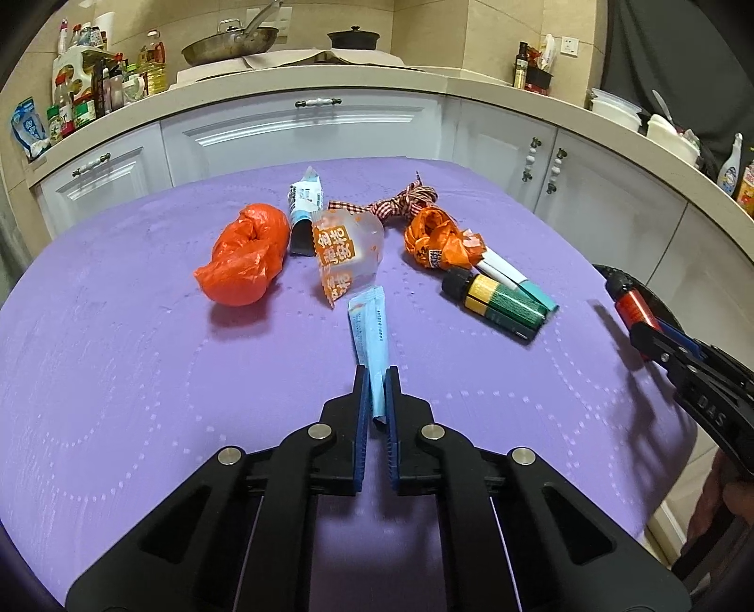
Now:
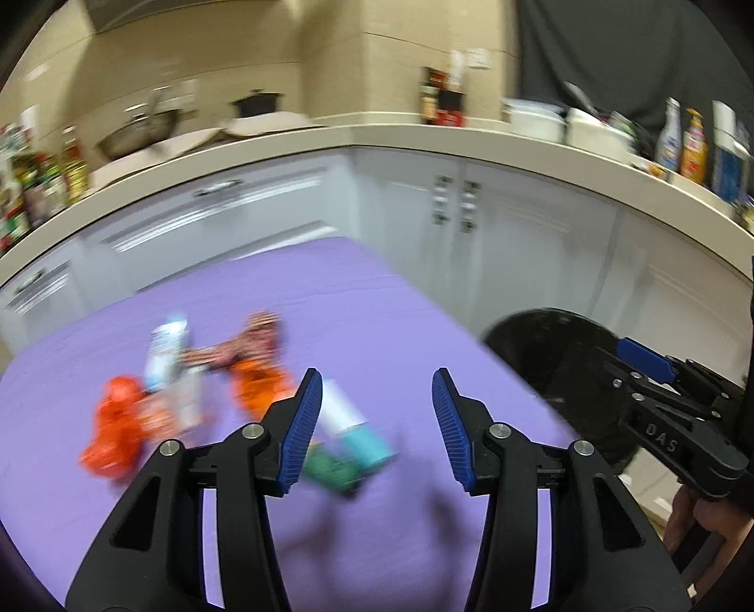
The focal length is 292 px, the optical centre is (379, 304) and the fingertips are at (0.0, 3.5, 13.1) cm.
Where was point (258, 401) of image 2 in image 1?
[435, 244]
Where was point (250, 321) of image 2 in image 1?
[406, 188]
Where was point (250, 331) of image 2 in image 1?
[409, 193]
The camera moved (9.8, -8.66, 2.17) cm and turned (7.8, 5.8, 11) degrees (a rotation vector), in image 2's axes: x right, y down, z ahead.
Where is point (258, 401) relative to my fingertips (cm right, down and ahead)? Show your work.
In image 1: (435, 244)
Lens distortion: too large to triangulate
Depth by eye ≈ 17.8 cm
Right of the camera ≈ -8.1 cm
Down from the camera ≈ 6.5 cm
Offset = (right, down, depth) - fingertips = (-8.1, 6.5, 17.8) - (0.0, 3.5, 13.1) = (-8.1, 3.0, 4.7) cm
Would closing now pinch that exact spot? no
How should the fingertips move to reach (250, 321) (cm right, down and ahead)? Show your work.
In image 1: (406, 188)
Lens distortion: too large to triangulate
Depth by eye ≈ 23.9 cm
Right of the camera ≈ -11.3 cm
Down from the camera ≈ 1.5 cm
Offset = (right, down, depth) - fingertips = (-11.3, 1.5, 23.9) - (0.0, 3.5, 13.1) = (-11.3, -2.0, 10.8) cm
Would closing now pinch that exact spot? no
